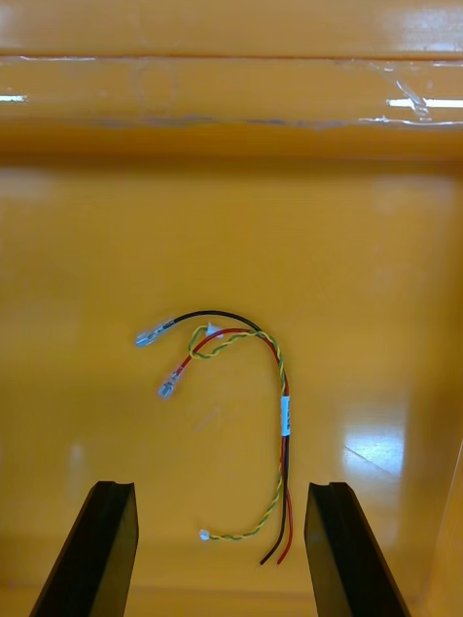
Would you say pixel (387, 181) or pixel (290, 546) is farther from the camera?
Answer: pixel (290, 546)
Which is further off, pixel (336, 376) or pixel (64, 99)?
Answer: pixel (336, 376)
Pixel (46, 478) nearer to the lens than pixel (259, 226)?
Answer: no
Is pixel (385, 278) out past 10 inches from the camera?
Answer: no
I'd like to know the distance between pixel (64, 99) and pixel (46, 478). Give it in inches.
Answer: 8.2
